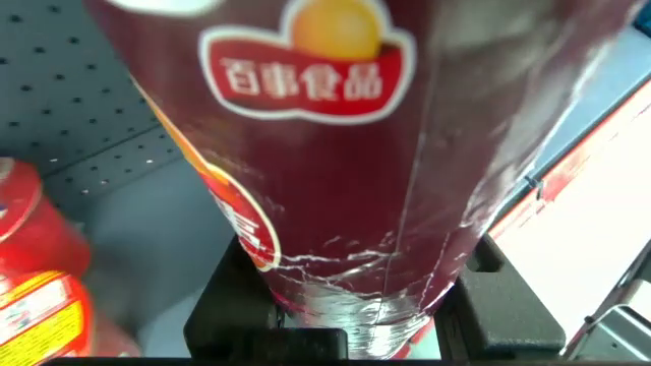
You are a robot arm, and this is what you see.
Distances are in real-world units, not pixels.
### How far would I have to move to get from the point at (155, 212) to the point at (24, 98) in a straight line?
5.6 inches

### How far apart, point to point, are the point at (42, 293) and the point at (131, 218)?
5.8 inches

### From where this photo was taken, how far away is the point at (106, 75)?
11.2 inches

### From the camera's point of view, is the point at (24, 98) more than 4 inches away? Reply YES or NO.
YES

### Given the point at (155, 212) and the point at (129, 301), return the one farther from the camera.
The point at (155, 212)

